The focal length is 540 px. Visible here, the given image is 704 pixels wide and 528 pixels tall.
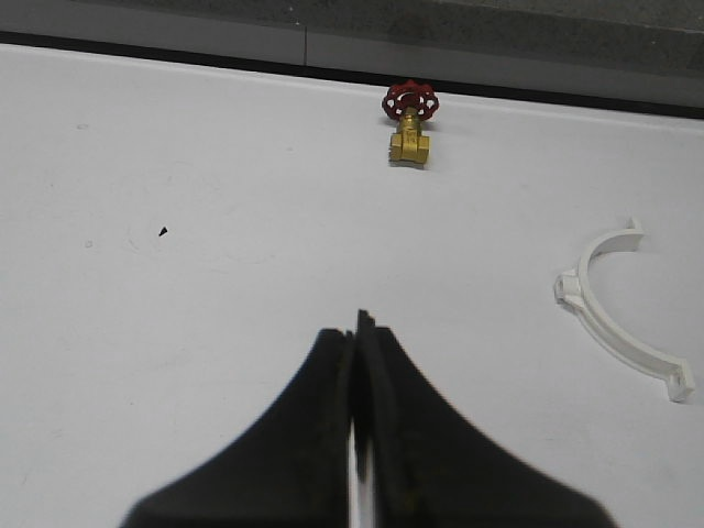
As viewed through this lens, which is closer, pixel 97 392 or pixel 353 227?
pixel 97 392

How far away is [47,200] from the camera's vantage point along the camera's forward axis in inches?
16.40

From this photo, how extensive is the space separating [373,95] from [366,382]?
1.577 feet

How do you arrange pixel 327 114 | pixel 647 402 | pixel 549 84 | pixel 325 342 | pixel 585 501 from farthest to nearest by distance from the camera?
pixel 549 84
pixel 327 114
pixel 647 402
pixel 325 342
pixel 585 501

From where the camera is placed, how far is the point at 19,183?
42.6cm

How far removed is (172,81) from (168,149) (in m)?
0.10

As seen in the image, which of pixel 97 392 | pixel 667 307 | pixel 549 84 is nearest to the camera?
pixel 97 392

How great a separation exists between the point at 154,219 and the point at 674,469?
0.39 m

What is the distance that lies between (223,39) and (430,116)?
0.721 ft

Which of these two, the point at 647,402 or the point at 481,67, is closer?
the point at 647,402

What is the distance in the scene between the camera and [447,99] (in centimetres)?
55.5

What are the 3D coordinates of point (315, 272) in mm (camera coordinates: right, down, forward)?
(-28, 24, 397)

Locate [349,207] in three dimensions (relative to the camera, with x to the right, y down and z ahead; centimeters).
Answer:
(-0.3, -2.7, 44.4)

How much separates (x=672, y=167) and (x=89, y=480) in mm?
535

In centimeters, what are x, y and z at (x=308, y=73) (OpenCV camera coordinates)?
(-4.6, -17.3, 56.2)

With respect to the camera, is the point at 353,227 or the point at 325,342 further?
the point at 353,227

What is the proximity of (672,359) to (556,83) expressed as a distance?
0.31 meters

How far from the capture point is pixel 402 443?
0.07m

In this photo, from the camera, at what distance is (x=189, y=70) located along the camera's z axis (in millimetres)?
546

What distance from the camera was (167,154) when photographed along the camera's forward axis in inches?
18.25

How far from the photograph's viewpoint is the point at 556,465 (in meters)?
0.32

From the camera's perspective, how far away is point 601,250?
427mm

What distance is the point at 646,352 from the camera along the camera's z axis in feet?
1.17
